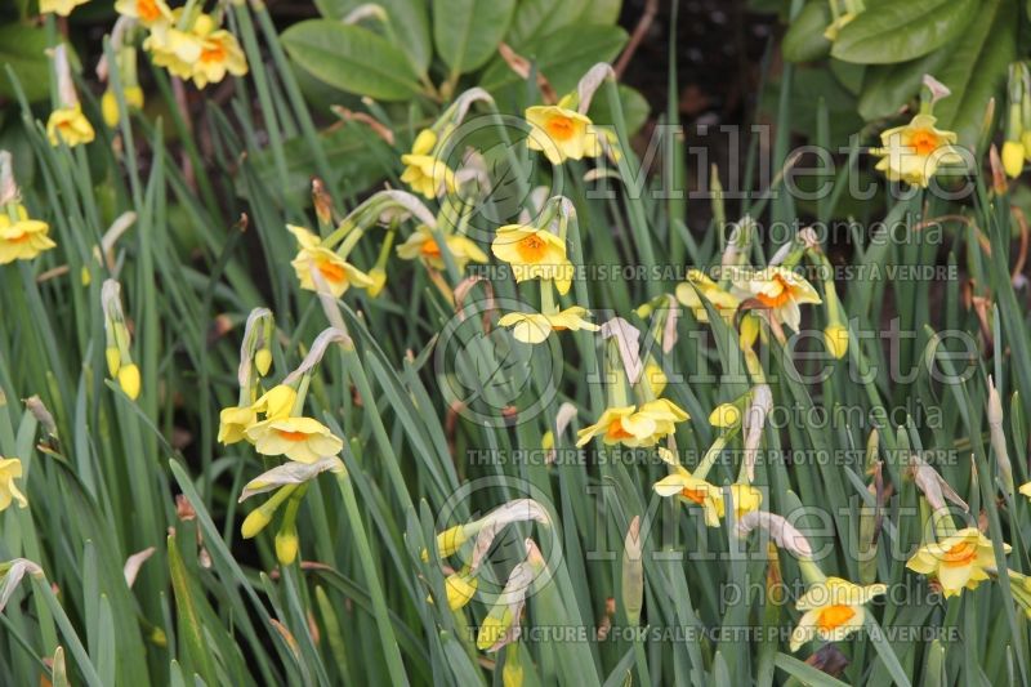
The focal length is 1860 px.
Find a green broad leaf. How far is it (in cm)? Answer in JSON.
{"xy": [561, 56], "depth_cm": 91.8}
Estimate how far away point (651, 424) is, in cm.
61.9
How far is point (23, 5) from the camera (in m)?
0.94
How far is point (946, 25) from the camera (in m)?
0.84
